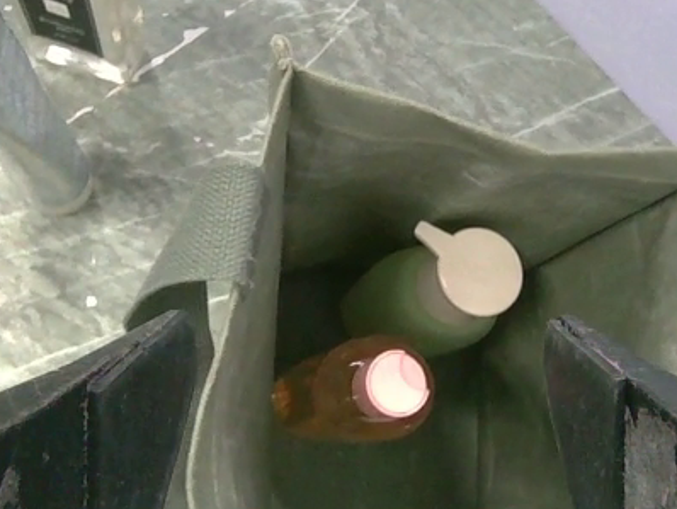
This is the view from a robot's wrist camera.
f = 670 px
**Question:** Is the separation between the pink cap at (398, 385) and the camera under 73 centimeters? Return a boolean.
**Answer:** true

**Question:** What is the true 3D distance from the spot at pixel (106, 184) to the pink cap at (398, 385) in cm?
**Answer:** 30.6

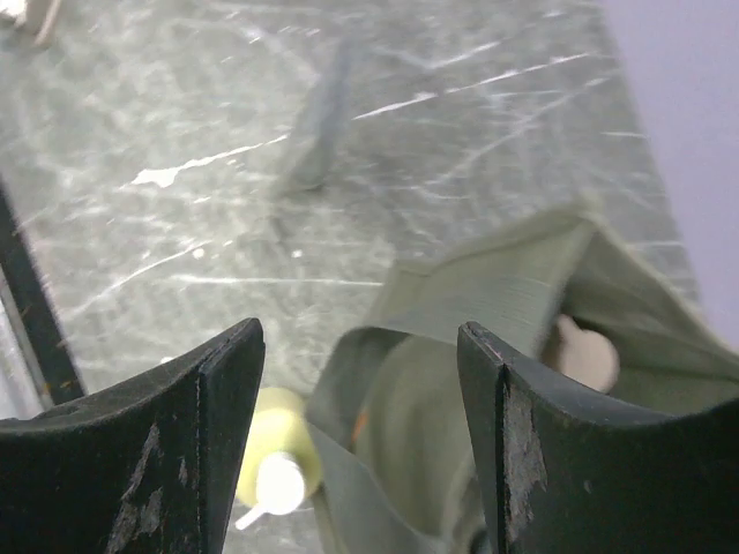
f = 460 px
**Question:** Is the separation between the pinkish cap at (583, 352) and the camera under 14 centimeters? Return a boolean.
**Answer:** false

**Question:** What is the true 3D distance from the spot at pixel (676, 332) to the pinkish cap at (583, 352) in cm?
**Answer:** 8.5

